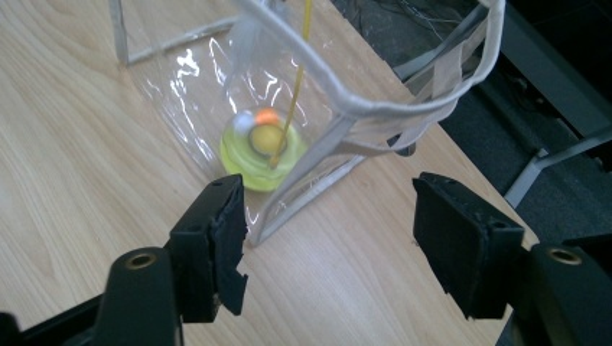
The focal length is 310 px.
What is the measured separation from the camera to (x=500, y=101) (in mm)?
1723

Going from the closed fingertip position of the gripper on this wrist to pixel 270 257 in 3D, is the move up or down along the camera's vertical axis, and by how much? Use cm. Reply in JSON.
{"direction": "down", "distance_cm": 7.7}

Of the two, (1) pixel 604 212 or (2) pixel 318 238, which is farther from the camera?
(1) pixel 604 212

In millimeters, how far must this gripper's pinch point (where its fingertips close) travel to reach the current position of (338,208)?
249

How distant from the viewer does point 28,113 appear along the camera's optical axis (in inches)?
11.29

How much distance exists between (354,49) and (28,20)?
39.1 centimetres

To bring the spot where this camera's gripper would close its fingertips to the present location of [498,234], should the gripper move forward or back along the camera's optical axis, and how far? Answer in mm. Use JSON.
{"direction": "back", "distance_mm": 46}

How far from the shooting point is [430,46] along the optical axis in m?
1.678

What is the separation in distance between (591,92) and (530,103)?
0.507 meters

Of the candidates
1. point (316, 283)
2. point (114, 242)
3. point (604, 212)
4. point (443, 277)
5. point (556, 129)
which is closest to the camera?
point (443, 277)

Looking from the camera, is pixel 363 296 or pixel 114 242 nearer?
pixel 114 242

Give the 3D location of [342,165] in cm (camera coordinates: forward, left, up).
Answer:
(37.8, -4.5, 0.9)

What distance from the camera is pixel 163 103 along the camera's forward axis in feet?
1.103

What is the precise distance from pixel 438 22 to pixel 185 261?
2.089 m

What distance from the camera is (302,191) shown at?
1.143 feet

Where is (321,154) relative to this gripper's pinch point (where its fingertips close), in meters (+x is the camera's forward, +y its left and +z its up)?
(0.061, 0.000, 0.016)

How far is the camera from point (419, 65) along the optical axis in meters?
1.562

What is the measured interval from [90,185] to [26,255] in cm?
7.0

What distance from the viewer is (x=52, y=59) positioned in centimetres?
31.4

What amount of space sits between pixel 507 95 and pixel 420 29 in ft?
2.047

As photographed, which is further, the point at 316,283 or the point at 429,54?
the point at 429,54

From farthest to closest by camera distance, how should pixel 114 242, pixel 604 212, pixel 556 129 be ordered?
pixel 556 129 > pixel 604 212 > pixel 114 242

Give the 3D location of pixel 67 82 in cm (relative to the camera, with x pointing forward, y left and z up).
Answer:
(31.0, 23.7, 9.0)

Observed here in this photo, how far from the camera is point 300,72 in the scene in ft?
1.233

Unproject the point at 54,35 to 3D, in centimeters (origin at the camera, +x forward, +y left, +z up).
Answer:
(32.5, 26.2, 14.3)

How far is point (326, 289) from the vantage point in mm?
317

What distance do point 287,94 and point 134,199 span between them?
0.212 m
